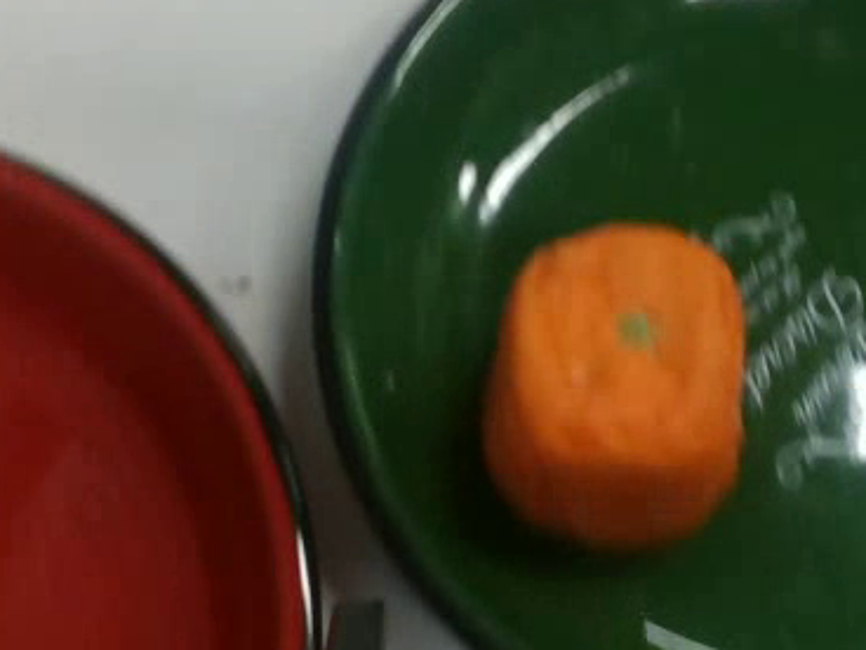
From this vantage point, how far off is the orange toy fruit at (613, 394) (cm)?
28.4 cm

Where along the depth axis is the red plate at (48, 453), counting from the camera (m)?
0.323 m

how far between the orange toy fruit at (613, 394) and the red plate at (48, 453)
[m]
0.130 m

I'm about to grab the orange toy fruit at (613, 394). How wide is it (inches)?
2.0 in

